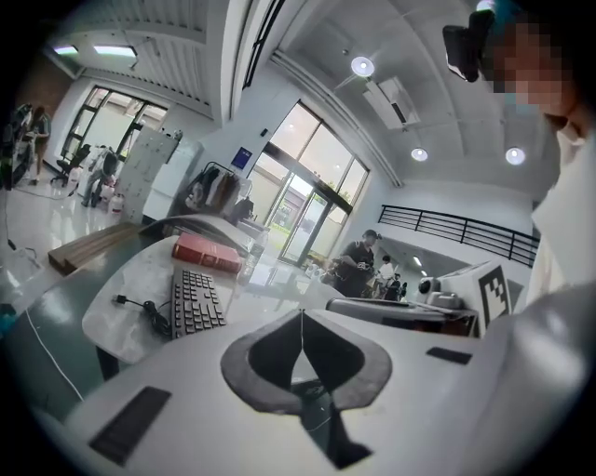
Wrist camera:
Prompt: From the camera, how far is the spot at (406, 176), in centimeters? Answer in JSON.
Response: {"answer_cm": 468}

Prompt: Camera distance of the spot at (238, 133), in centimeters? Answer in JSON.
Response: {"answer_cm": 255}

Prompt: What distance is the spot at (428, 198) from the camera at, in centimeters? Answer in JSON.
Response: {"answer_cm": 378}

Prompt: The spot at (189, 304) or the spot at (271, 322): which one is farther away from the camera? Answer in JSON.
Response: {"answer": "spot at (189, 304)"}

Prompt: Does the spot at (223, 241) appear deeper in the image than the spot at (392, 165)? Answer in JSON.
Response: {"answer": false}

